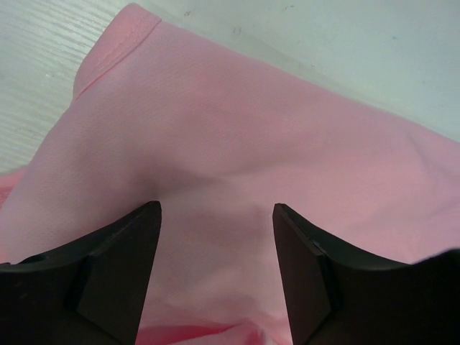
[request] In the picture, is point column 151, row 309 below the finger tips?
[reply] Yes.
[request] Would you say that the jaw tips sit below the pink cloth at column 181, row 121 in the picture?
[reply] Yes.
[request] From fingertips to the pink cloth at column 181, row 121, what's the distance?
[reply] The distance separating the pink cloth from the fingertips is 4.9 cm.
